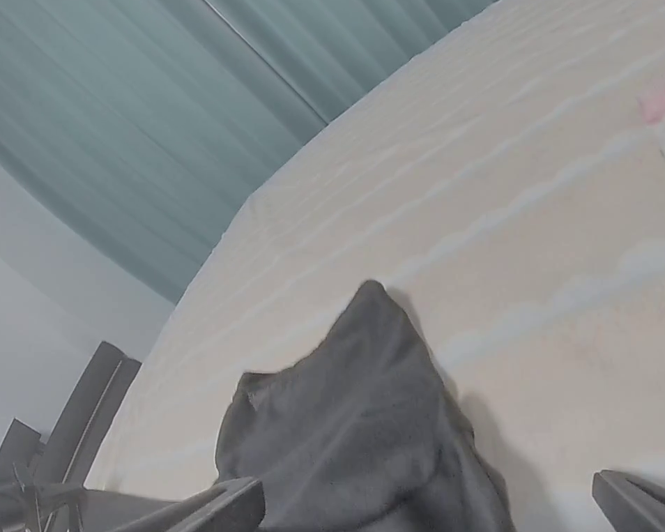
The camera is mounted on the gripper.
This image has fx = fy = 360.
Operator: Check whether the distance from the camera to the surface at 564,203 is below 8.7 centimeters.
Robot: no
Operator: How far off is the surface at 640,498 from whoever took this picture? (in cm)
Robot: 5.1 centimeters
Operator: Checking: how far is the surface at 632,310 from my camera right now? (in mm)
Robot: 95 millimeters
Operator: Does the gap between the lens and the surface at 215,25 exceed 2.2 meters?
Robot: no
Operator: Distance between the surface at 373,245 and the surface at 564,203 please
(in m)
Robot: 0.150 meters
